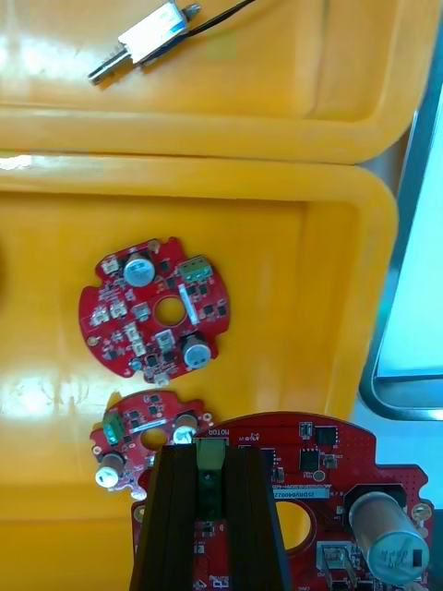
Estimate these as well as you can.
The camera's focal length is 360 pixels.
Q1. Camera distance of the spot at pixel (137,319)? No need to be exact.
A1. approximately 9 in

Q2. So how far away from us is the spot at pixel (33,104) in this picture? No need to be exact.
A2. approximately 7 in

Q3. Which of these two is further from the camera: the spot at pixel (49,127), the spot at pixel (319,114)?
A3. the spot at pixel (319,114)

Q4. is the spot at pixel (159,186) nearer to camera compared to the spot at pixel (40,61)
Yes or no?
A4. yes

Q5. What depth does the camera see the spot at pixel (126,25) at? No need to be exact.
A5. approximately 7 in

